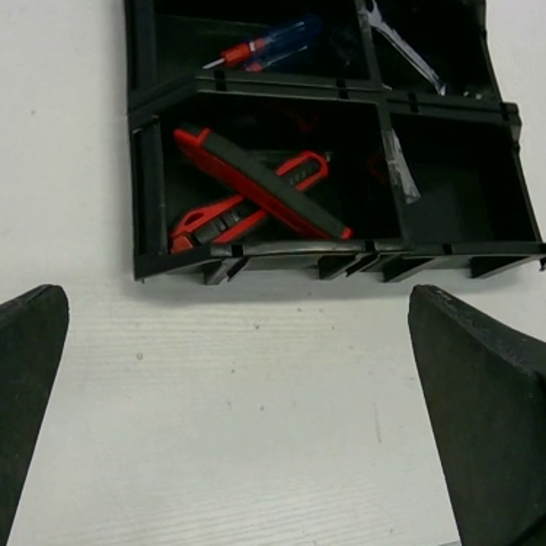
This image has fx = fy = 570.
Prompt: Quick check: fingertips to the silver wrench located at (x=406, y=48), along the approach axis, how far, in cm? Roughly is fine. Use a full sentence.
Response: Projected onto the approach axis, the distance from the fingertips to the silver wrench located at (x=406, y=48) comes to 35 cm.

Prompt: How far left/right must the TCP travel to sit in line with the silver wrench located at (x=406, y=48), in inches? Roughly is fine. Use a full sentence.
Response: In the left-right direction, the silver wrench located at (x=406, y=48) is displaced from the claw by 5 in to the right.

